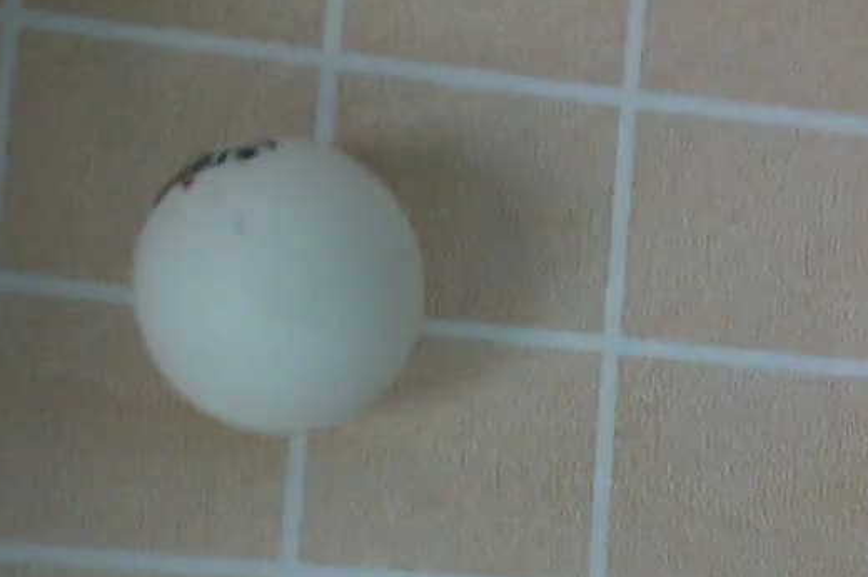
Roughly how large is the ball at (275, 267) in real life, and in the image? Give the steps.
Actual span ~ 3.8 cm
Edge pixels: (256, 144), (302, 429)
Span in the image = sqrt((302 - 256)**2 + (429 - 144)**2) = 289 px
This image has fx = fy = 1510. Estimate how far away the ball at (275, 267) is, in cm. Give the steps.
Depth = focal length * actual span / span in the image = 1510 * 3.8 / 289 = 19.9 cm
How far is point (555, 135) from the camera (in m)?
0.238
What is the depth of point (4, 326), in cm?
22.3
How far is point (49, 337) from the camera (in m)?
0.224
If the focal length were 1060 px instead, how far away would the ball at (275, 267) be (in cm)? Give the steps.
Depth = focal length * actual span / span in the image = 1060 * 3.8 / 289 = 13.9 cm
